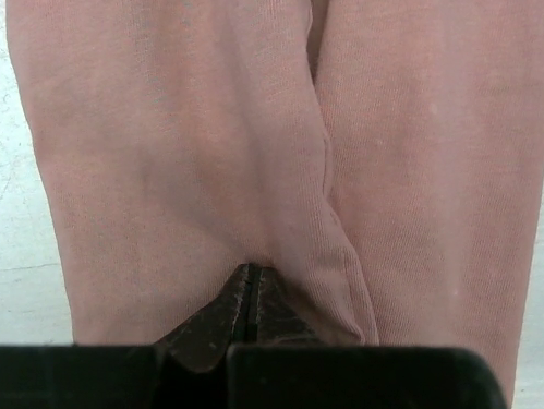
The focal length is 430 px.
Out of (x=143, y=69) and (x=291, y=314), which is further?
(x=143, y=69)

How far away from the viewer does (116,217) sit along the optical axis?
0.476ft

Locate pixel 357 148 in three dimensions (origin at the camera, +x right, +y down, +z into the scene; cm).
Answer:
(2.6, -1.7, 13.3)

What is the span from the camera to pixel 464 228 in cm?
13.5

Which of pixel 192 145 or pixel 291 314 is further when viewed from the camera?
pixel 192 145

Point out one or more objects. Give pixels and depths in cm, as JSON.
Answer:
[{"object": "pink t-shirt", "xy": [257, 127], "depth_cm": 13.2}]

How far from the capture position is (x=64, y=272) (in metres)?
0.151

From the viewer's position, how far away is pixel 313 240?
130 mm

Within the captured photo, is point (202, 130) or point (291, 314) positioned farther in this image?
point (202, 130)

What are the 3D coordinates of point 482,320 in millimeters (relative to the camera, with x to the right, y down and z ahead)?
(70, 39, 140)

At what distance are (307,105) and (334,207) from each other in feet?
0.108

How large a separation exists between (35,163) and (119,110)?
38mm

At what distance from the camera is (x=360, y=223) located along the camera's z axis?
0.136 meters

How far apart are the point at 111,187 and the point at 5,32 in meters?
0.058

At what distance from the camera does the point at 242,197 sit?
0.460 ft

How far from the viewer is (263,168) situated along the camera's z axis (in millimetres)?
135

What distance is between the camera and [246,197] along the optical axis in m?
0.140

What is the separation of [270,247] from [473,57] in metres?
0.084
